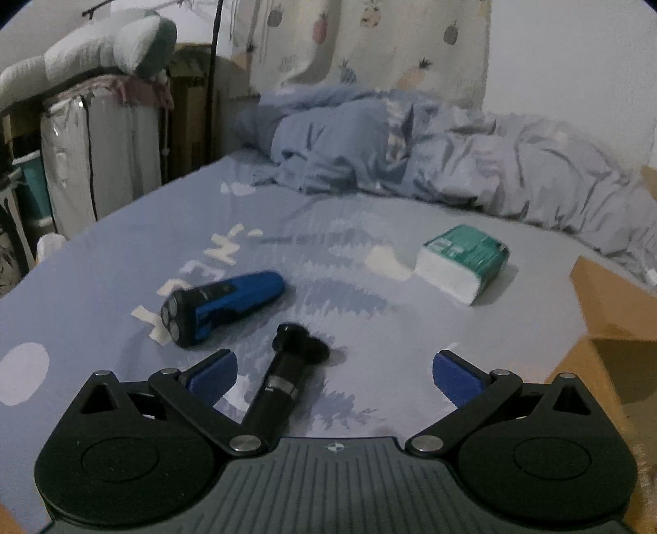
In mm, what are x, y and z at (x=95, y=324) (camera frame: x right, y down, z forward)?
(-260, 44, 247)

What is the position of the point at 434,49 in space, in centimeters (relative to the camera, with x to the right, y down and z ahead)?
(35.3, -87.3, 86.2)

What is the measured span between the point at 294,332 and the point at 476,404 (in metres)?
0.188

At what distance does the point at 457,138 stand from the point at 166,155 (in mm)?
1005

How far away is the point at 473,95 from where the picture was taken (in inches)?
36.54

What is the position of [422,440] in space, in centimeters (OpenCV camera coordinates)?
(1.9, 3.6, 6.1)

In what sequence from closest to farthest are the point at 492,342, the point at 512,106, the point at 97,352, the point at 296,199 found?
the point at 97,352 → the point at 492,342 → the point at 296,199 → the point at 512,106

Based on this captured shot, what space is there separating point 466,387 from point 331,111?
0.747m

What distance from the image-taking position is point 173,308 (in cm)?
24.4

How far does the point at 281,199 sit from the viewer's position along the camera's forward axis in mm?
575

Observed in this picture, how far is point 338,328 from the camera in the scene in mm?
299

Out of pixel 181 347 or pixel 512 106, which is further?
pixel 512 106

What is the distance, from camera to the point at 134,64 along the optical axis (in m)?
0.440

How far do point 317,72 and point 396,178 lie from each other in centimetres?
68.5

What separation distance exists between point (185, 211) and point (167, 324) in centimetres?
31.0

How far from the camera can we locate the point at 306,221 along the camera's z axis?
497 millimetres

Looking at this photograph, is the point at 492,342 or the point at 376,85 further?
the point at 376,85

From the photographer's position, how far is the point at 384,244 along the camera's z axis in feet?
1.497

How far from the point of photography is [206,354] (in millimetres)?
248

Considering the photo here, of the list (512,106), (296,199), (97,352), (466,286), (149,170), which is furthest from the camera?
(512,106)

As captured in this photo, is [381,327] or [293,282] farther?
[293,282]

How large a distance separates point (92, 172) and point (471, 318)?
3.032ft

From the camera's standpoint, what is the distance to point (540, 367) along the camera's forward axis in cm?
27.3
